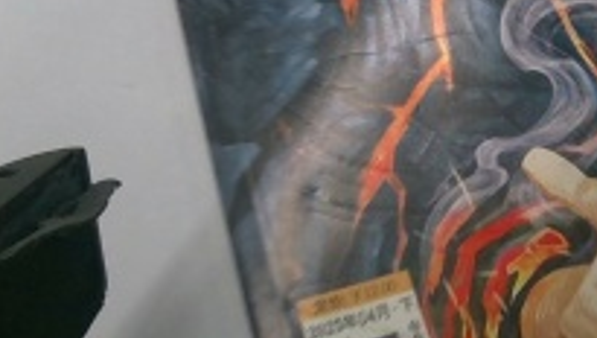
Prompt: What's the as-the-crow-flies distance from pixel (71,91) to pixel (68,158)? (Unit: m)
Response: about 0.055m

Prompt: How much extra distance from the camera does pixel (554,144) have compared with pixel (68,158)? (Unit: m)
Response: about 0.029m

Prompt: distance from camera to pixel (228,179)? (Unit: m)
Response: about 0.120m

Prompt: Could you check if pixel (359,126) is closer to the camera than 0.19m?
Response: yes

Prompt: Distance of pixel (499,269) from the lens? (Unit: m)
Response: about 0.107m

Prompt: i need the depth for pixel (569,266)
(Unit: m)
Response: about 0.106m

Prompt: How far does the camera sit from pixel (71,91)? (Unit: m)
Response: about 0.136m

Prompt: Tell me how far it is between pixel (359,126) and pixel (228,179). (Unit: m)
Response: about 0.026m

